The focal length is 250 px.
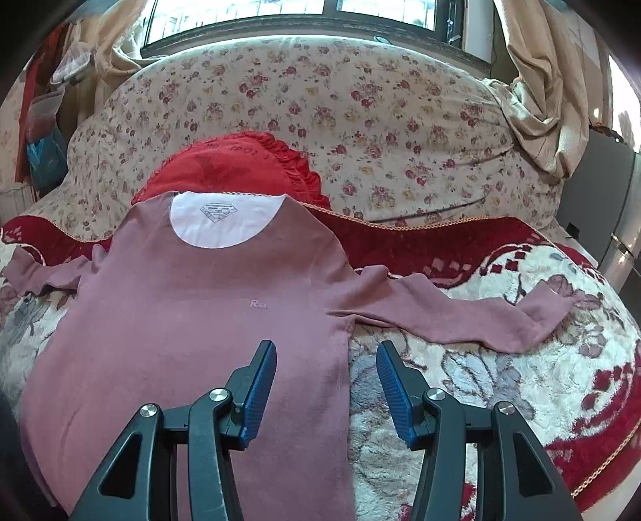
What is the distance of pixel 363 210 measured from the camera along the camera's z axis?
457 millimetres

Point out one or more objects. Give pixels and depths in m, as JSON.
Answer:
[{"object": "red frilled cushion", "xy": [240, 164], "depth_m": 0.364}, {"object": "small dusty-pink long-sleeved shirt", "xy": [192, 305], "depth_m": 0.266}, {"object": "flower-print sheet", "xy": [361, 120], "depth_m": 0.448}, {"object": "floral plush blanket", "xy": [501, 381], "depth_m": 0.215}]

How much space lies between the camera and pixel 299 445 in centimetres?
16.0

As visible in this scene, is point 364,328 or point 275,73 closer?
point 364,328

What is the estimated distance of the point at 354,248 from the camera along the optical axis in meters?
0.407

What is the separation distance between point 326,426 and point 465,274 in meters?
0.363

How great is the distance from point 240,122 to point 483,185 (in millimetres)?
570

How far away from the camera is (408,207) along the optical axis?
0.453 meters

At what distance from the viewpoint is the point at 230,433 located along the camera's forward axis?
0.063m

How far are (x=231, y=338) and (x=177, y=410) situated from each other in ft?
0.567

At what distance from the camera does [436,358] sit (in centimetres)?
25.2

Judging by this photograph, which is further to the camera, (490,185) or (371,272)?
(490,185)

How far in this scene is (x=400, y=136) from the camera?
459 millimetres

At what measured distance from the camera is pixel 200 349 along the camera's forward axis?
0.218 m

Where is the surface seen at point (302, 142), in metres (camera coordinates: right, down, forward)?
(-0.042, -0.303, 0.469)

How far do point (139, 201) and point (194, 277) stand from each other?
0.883ft

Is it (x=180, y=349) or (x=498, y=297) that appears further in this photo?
(x=498, y=297)

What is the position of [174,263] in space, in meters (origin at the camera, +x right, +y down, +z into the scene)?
(-0.201, -0.028, 0.293)
